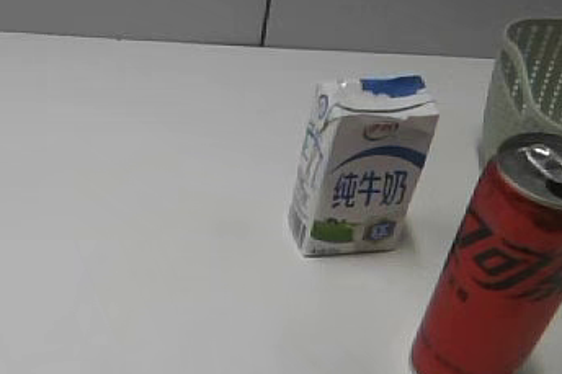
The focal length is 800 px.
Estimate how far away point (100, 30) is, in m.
0.69
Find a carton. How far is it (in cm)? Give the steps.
Pixel: (361, 170)
Edge pixels: (339, 253), (383, 75)
Size in pixels = sqrt((383 - 339)^2 + (253 - 75)^2) = 183 px
Actual size: about 10.7 cm
Depth = focal length * actual size / size in pixels = 800 * 10.7 / 183 = 46.8 cm
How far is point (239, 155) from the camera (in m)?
0.57
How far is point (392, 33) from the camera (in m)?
0.70
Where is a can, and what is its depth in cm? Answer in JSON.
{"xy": [505, 294], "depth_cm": 36.7}
